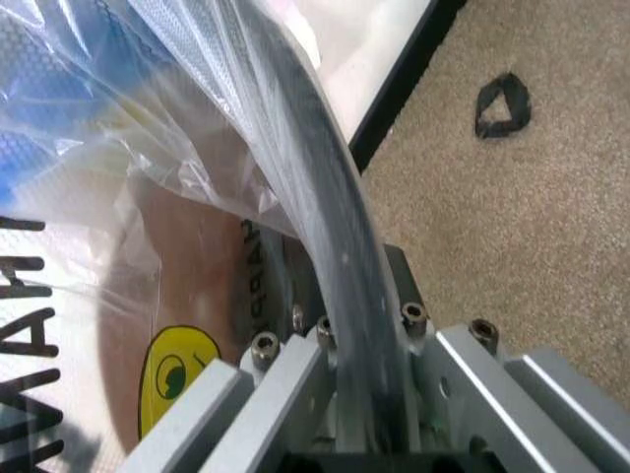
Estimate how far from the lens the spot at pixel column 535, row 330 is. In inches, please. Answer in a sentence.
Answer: Looking through the camera, the spot at pixel column 535, row 330 is about 12.6 in away.
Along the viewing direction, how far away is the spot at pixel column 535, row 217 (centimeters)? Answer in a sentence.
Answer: From the lens, the spot at pixel column 535, row 217 is about 34.0 cm away.
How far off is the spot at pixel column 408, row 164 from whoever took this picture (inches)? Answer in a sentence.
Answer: Looking through the camera, the spot at pixel column 408, row 164 is about 18.6 in away.
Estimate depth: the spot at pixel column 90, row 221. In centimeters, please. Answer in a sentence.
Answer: Seen from the camera, the spot at pixel column 90, row 221 lies at a depth of 18.6 cm.
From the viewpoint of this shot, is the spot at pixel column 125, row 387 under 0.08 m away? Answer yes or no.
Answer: No
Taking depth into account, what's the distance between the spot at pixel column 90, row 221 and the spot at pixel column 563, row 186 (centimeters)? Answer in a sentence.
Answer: The spot at pixel column 563, row 186 lies at a distance from the spot at pixel column 90, row 221 of about 41.4 cm.
